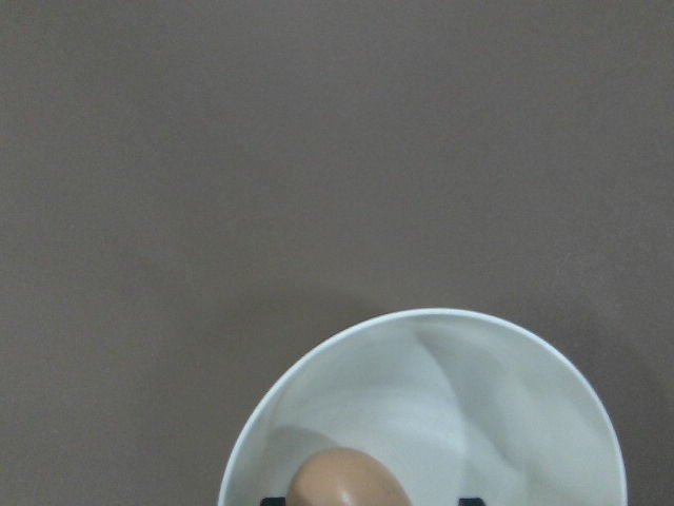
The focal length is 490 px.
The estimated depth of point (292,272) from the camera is 7.2 inches.
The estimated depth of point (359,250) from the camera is 7.3 inches.
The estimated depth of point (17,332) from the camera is 6.8 inches.
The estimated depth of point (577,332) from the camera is 7.7 inches.
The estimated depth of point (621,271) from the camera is 7.8 inches.
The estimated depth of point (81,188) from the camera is 6.9 inches.
